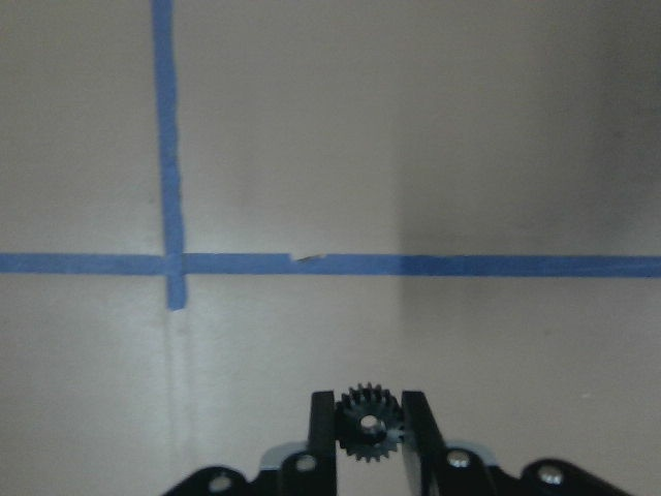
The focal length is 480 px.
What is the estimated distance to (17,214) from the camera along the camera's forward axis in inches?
9.00

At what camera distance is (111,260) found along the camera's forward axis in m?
0.229

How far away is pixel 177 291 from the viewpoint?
0.752 feet

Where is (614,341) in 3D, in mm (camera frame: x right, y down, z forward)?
(131, 43, 222)

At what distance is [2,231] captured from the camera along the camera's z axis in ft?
0.755

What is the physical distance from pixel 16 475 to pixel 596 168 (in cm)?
32.2

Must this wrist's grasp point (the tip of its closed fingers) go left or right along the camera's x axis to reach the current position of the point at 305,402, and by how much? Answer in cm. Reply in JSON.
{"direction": "left", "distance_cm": 2.5}

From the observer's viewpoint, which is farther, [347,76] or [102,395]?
[102,395]

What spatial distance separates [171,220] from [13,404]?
12.7 cm

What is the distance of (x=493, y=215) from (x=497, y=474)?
0.423 ft

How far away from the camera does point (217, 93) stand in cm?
21.7

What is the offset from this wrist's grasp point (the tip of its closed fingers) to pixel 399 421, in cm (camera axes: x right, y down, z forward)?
(0.9, -0.4, -1.2)

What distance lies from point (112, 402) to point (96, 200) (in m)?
0.100

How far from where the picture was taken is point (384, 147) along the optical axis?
0.216 meters

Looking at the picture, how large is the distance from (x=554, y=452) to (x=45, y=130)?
11.20 inches

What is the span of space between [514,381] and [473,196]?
0.295ft

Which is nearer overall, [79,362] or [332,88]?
[332,88]

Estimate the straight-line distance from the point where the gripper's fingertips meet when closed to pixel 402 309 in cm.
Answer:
7.4

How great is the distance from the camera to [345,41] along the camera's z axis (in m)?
0.212

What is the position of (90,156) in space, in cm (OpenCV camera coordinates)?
(-11.3, -4.3, 22.4)

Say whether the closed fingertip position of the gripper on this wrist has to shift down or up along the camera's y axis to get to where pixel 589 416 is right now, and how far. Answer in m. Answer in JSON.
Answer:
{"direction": "down", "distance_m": 0.023}

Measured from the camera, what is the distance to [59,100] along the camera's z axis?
0.725 feet

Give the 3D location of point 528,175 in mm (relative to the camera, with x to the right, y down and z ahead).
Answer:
(87, -33, 215)

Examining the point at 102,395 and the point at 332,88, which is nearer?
the point at 332,88

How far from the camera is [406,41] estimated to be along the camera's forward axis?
210 millimetres
